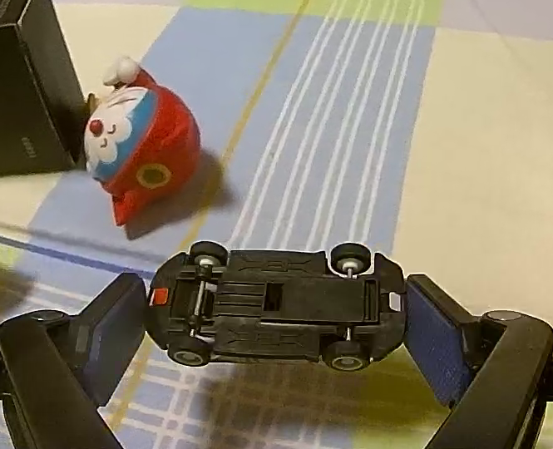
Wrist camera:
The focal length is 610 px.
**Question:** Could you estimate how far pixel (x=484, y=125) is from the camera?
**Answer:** 265 millimeters

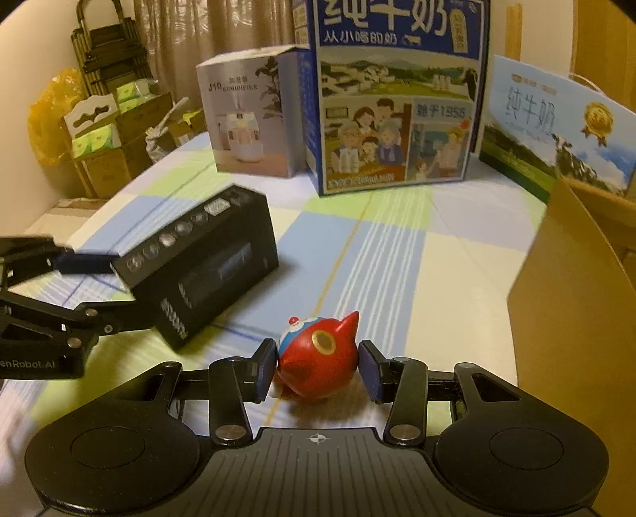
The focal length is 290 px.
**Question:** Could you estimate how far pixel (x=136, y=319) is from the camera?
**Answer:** 182 millimeters

